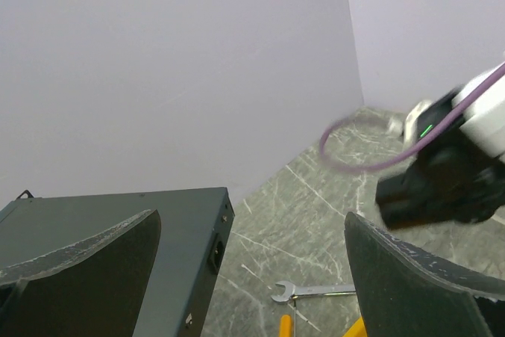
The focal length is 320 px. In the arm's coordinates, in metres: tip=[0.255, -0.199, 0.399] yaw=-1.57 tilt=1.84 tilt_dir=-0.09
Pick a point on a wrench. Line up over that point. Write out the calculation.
Wrench: at (315, 290)
Going straight down, the gripper lands: below the picture
Error right in the picture ~ -0.023 m
Error up in the picture ~ 0.230 m
Picture right, in the arm's axes = (cos(yaw), sin(yaw)) = (cos(-1.57), sin(-1.57)) = (0.001, -1.000)
Picture up, in the arm's axes = (-sin(yaw), cos(yaw)) = (1.000, 0.001)
Move = error right * picture right + error up * picture up = -0.023 * (0.001, -1.000) + 0.230 * (1.000, 0.001) = (0.230, 0.023) m
Goal = tip + move = (0.255, -0.199) + (0.230, 0.023) = (0.485, -0.176) m
Distance to move = sqrt(0.230**2 + 0.023**2) = 0.231 m
Lined up before the move (within 0.02 m)? 0.231 >= 0.02, so no
